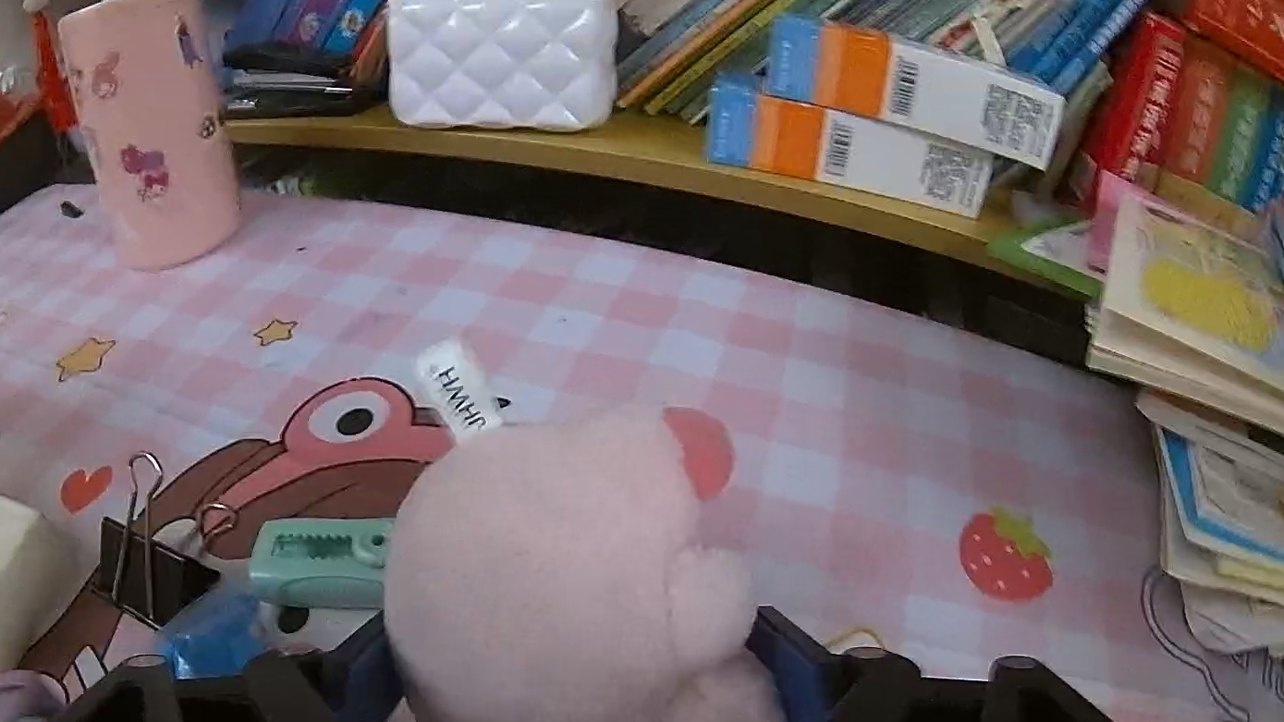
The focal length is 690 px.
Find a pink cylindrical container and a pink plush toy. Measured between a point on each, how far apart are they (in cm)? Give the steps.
Pink cylindrical container: pixel (139, 71), depth ~ 25.5 cm
Pink plush toy: pixel (565, 626), depth ~ 10.1 cm
Difference in the image plane ~ 31.0 cm
Depth difference = 25.5 - 10.1 = 15.4 cm
Distance = sqrt(difference in the image plane**2 + depth difference**2) = sqrt(31.0**2 + 15.4**2) = 34.6 cm
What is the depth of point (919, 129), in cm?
27.4
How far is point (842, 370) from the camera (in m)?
0.265
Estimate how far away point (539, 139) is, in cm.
33.8
